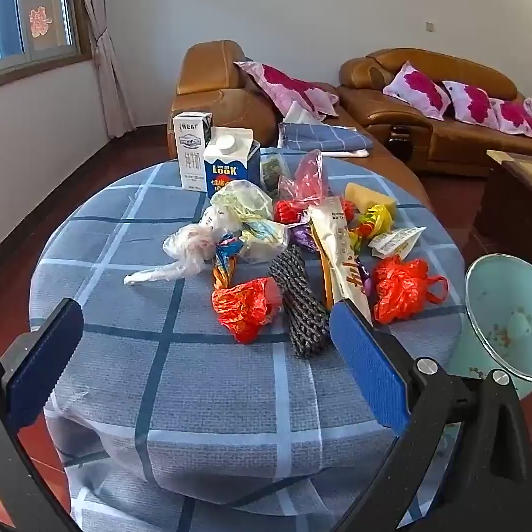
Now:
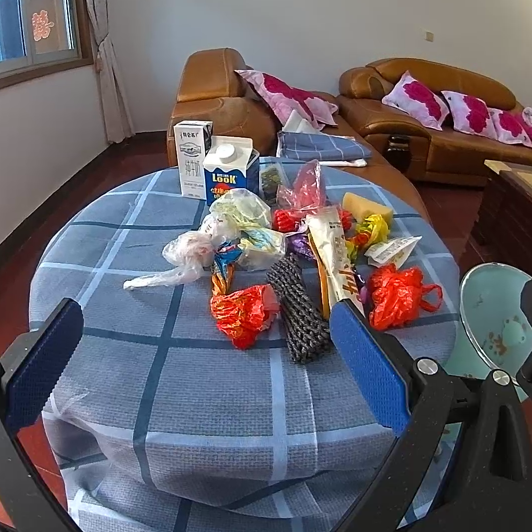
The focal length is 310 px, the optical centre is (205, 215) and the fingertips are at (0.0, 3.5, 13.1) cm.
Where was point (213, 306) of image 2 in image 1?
[215, 300]
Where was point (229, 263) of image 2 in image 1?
[231, 256]
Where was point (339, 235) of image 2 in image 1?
[342, 226]
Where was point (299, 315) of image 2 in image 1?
[302, 308]
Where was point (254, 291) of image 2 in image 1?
[257, 284]
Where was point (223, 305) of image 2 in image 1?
[225, 299]
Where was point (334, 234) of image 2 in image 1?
[337, 226]
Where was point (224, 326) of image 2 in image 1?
[226, 320]
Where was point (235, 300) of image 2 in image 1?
[237, 294]
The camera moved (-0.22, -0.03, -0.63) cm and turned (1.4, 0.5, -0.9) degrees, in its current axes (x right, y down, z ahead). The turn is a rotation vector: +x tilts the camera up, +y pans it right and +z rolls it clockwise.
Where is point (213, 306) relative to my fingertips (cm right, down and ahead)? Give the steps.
Match in image 1: (215, 300)
Lens distortion: small
Corrected for the turn = (215, 300) rotated by (-1.4, -0.5, 0.9) degrees = (211, 308)
Parallax in x = 211 − 213 = -2 px, too small to triangulate
Depth by eye ≈ 30.3 cm
Right of the camera ≈ 0.8 cm
Down from the camera ≈ 9.1 cm
Offset = (right, down, depth) − fingertips = (0.8, 9.1, 30.3) − (0.0, 3.5, 13.1) = (0.8, 5.6, 17.2) cm
Between the fingers? no
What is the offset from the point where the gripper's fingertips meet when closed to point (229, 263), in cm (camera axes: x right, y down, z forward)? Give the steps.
Match in image 1: (231, 256)
Lens distortion: small
Corrected for the turn = (231, 256) rotated by (-1.4, -0.5, 0.9) degrees = (228, 264)
Parallax in x = 228 − 229 = -1 px, too small to triangulate
Depth by eye ≈ 35.7 cm
Right of the camera = (x − centre x) × depth ÷ focal length = (229 − 205) × 35.7 ÷ 310 = 2.8 cm
Down from the camera = (y − centre y) × depth ÷ focal length = (263 − 215) × 35.7 ÷ 310 = 5.5 cm
Offset = (right, down, depth) − fingertips = (2.8, 5.5, 35.7) − (0.0, 3.5, 13.1) = (2.8, 2.0, 22.6) cm
Between the fingers? no
